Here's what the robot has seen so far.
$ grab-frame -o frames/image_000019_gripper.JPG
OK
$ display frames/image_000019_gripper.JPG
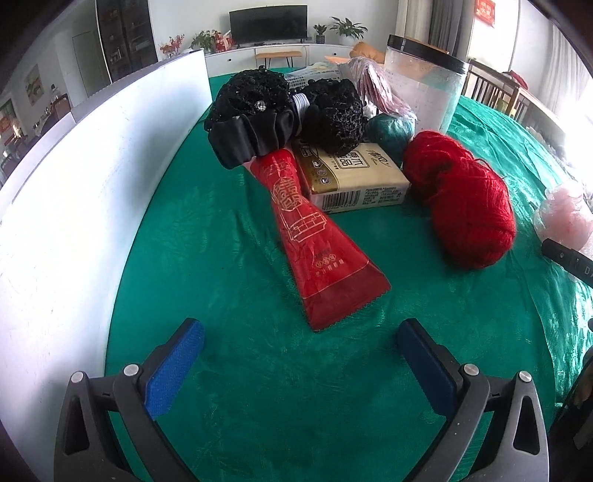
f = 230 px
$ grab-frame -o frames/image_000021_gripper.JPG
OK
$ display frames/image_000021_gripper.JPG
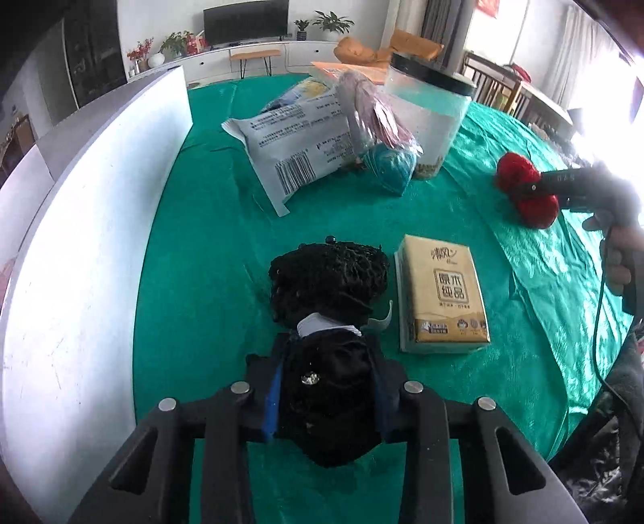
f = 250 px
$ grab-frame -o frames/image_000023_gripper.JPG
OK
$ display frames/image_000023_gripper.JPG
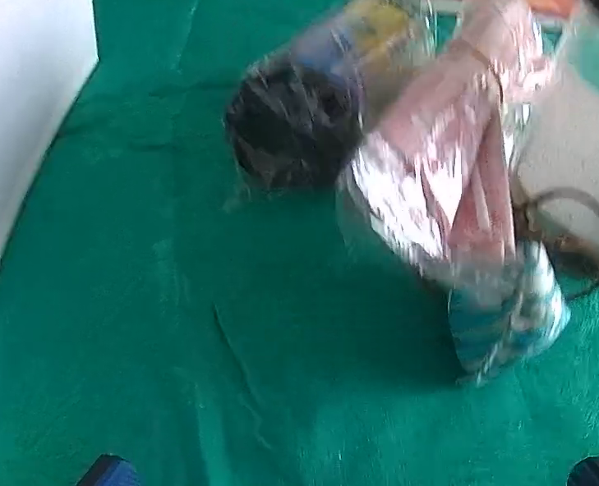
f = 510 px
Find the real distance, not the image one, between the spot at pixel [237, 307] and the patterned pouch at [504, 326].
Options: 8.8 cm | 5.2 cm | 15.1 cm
8.8 cm
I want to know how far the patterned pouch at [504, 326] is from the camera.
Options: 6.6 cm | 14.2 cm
14.2 cm
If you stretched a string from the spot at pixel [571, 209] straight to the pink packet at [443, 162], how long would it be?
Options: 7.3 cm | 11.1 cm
7.3 cm
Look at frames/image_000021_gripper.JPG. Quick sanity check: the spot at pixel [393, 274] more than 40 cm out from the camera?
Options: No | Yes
No
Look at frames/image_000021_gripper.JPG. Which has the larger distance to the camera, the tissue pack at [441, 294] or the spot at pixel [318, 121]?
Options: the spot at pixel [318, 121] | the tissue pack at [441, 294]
the spot at pixel [318, 121]
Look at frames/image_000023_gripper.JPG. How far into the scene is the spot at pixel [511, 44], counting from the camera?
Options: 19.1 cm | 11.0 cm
19.1 cm
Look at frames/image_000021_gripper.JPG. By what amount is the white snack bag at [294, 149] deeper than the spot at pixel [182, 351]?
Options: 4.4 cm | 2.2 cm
4.4 cm
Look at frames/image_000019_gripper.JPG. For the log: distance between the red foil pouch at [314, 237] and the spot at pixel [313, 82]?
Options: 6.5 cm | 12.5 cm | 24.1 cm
12.5 cm
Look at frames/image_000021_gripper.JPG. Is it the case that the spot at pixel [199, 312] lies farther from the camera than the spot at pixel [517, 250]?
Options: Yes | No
No
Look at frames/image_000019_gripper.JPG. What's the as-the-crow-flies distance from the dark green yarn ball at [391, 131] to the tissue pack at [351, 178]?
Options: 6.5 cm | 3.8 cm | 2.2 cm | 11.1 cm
6.5 cm
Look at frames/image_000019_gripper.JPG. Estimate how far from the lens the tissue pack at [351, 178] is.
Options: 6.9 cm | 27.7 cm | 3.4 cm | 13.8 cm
13.8 cm
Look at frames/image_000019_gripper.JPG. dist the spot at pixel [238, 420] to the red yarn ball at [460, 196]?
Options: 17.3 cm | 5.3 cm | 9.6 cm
17.3 cm
